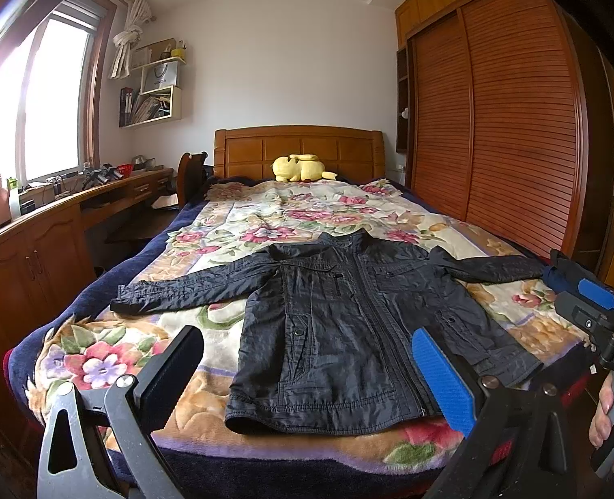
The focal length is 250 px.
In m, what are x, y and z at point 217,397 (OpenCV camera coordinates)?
(-0.119, 0.195, 0.274)

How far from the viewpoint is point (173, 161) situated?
189.5 centimetres

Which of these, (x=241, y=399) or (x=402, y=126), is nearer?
(x=241, y=399)

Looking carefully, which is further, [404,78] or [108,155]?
[404,78]

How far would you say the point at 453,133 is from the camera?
3.858 ft

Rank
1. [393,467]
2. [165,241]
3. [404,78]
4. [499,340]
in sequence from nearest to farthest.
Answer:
1. [393,467]
2. [499,340]
3. [165,241]
4. [404,78]

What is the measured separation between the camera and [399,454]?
0.196m

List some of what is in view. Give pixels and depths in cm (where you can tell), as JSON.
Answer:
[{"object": "floral blanket", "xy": [111, 364], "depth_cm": 29.9}, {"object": "black zip-front jacket", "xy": [346, 323], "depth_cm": 43.1}, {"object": "wooden desk", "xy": [50, 226]}, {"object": "chair", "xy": [190, 177], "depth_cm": 133.9}, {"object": "yellow plush toy", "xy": [301, 168], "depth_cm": 173.0}, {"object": "slatted wardrobe", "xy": [496, 120], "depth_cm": 81.2}]

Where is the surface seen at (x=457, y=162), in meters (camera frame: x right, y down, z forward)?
(0.868, -0.515, 1.199)

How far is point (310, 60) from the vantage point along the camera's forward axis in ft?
5.488

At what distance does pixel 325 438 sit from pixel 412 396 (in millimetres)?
126

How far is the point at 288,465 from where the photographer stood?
7.45 inches

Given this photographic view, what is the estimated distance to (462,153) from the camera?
1.139 meters

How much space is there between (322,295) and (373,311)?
0.117 meters

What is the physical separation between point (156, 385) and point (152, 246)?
0.903 m

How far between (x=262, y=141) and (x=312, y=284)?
1.658 meters

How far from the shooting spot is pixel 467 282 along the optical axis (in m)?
0.591

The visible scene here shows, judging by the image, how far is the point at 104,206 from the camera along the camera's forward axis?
1.053 meters
